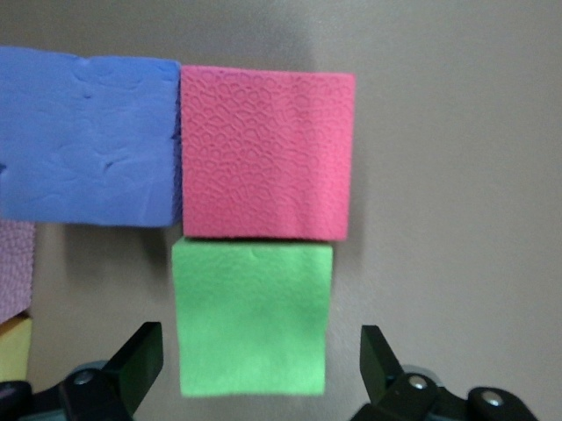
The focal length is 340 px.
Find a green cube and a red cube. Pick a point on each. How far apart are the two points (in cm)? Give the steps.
Green cube: pixel (252, 318), depth ≈ 13.3 cm
Red cube: pixel (268, 157), depth ≈ 11.9 cm
Difference across the image ≈ 6.1 cm
Depth difference = 13.3 - 11.9 = 1.4 cm
Total distance = √(difference across the image² + depth difference²) = √(6.1² + 1.4²) = 6.3 cm
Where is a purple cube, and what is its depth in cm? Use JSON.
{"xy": [14, 267], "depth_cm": 16.3}
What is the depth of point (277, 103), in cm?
11.6
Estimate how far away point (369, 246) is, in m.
0.187
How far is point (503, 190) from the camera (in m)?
0.187
